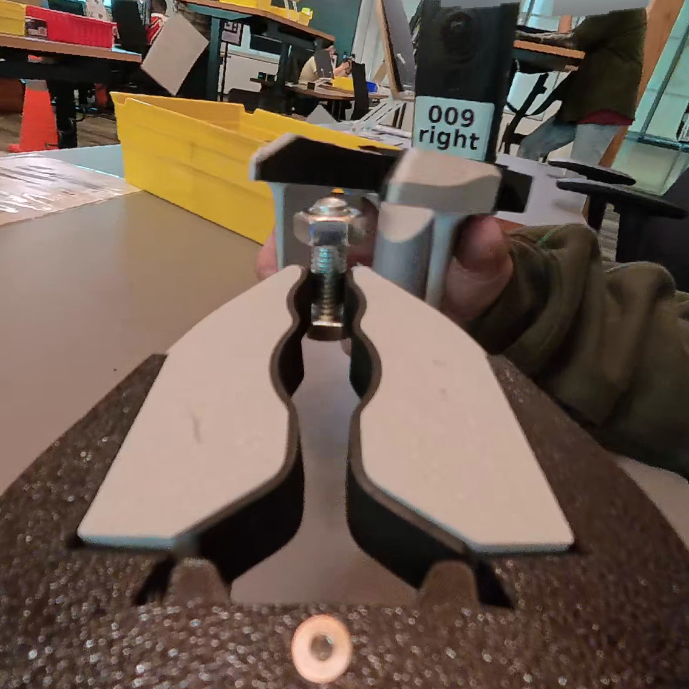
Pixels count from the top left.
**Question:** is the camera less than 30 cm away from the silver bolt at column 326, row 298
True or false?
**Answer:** True

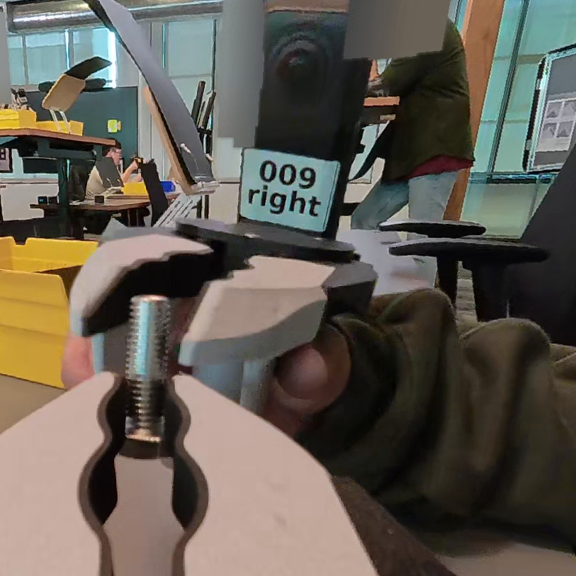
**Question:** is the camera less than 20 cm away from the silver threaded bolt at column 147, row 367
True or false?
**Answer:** True

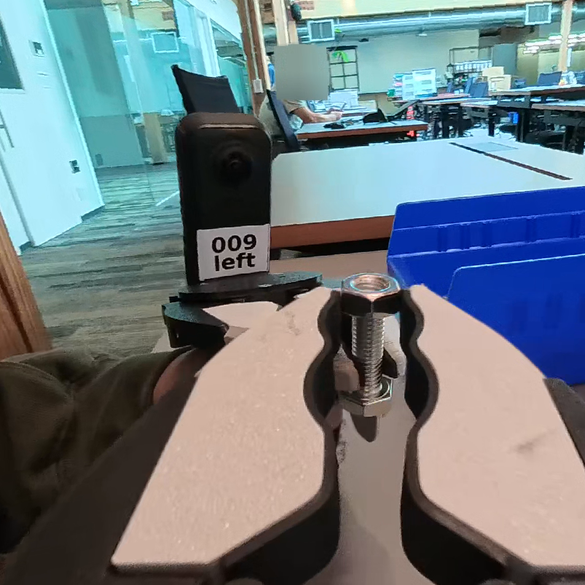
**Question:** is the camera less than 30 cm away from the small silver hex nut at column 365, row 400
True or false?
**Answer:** True

